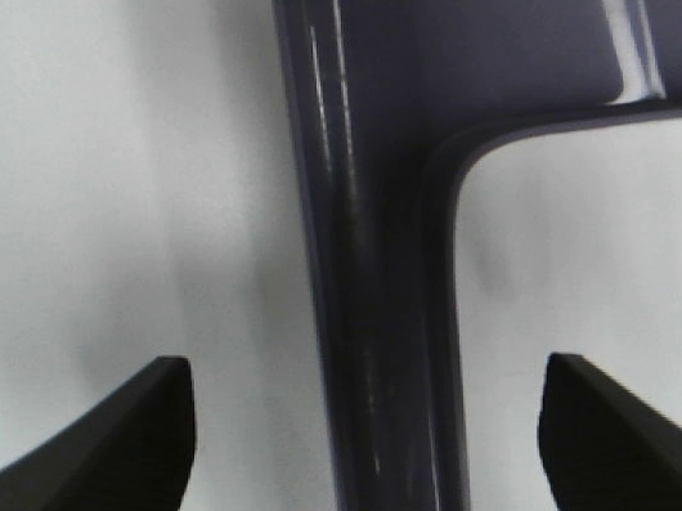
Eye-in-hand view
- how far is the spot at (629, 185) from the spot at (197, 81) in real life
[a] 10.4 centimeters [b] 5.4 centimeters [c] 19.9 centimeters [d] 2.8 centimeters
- a
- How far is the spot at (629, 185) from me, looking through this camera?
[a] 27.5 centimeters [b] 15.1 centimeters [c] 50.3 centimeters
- b
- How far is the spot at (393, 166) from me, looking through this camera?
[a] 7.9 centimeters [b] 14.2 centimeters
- b
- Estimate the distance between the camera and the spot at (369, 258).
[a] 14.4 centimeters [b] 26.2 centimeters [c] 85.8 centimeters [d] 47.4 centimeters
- a
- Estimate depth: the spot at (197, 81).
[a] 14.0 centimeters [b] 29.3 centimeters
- a
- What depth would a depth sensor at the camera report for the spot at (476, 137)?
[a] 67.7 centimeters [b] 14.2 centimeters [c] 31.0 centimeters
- b
